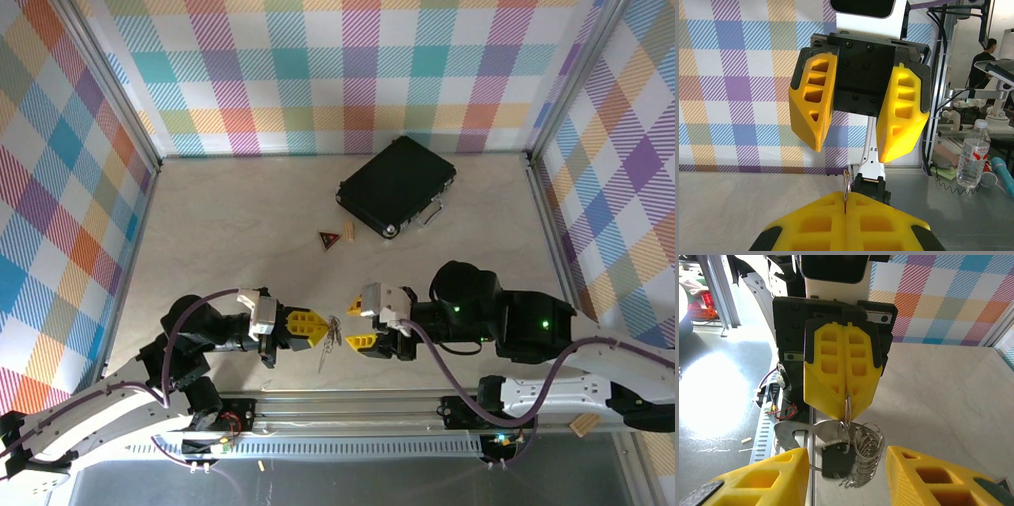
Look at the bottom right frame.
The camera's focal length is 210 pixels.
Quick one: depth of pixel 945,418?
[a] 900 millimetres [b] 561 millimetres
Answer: [b] 561 millimetres
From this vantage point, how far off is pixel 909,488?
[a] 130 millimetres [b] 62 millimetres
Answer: [b] 62 millimetres
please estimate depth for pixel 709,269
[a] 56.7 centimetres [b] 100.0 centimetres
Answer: [a] 56.7 centimetres
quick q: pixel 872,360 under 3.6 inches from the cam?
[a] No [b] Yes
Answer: [a] No
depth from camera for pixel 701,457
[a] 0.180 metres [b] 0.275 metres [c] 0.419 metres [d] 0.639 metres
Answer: [c] 0.419 metres
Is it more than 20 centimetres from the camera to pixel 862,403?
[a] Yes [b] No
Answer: [b] No
